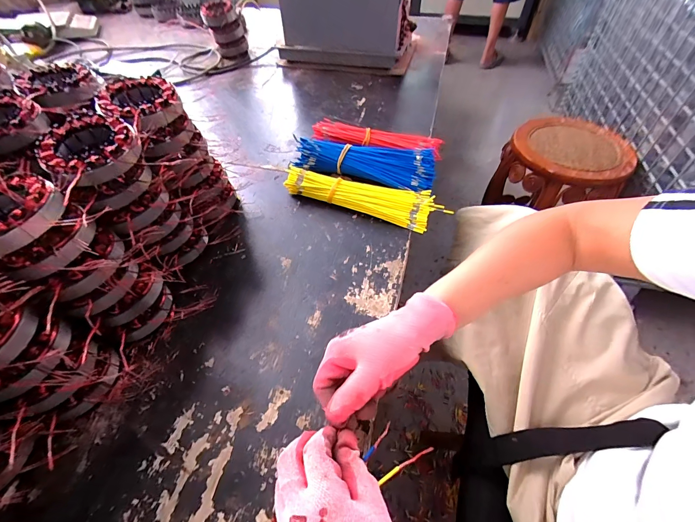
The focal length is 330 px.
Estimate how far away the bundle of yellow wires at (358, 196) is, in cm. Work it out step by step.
Opposite edges: (291, 166), (452, 214)
Real size ≈ 27.3 cm
Apparent size = sqrt((452 - 291)^2 + (214 - 166)^2) = 168 px
Depth = focal length * real size / apparent size = 330 * 27.3 / 168 = 53.6 cm
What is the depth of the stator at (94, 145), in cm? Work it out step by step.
Opposite edges: (35, 150), (141, 150)
Real size ≈ 11.1 cm
Apparent size = 141 - 35 = 106 px
Depth = focal length * real size / apparent size = 330 * 11.1 / 106 = 34.6 cm
